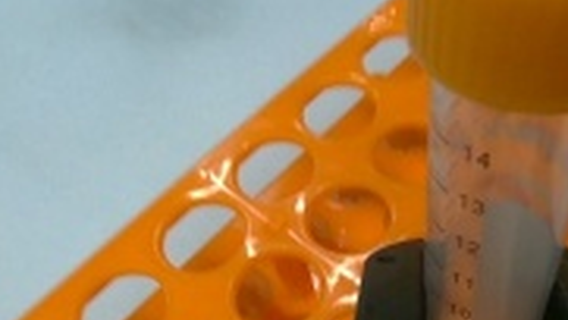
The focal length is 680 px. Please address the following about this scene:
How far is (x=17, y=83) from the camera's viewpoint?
0.884 ft

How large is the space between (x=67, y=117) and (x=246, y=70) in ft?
0.21

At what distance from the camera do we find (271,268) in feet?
0.47

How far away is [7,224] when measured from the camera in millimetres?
227

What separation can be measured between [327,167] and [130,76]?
12.5 centimetres

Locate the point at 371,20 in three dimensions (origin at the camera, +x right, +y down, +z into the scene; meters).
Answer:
(0.024, -0.037, 0.186)

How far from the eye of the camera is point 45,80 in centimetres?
26.8

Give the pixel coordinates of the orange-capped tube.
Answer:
(522,167)

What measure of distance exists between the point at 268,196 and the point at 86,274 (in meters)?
0.04

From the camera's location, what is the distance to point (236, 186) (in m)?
0.16

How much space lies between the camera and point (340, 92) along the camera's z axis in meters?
0.18

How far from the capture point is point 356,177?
153 mm

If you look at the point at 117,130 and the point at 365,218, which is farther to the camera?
the point at 117,130

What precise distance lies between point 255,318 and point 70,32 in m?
0.18

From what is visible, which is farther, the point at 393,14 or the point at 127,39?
the point at 127,39

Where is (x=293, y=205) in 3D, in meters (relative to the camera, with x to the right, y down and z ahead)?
(0.003, 0.010, 0.151)

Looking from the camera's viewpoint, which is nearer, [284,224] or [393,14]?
[284,224]

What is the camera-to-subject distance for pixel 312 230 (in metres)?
0.15
